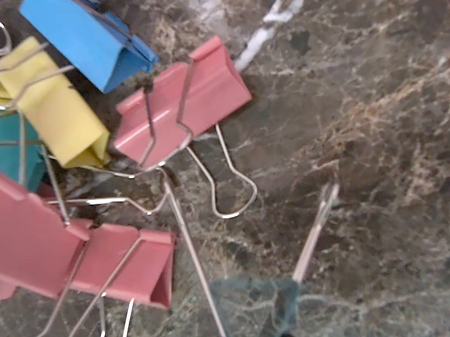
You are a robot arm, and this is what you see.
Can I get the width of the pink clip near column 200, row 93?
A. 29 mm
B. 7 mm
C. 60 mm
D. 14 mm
A
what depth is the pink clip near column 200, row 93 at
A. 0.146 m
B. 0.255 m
A
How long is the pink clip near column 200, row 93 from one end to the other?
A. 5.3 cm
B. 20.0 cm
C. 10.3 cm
A
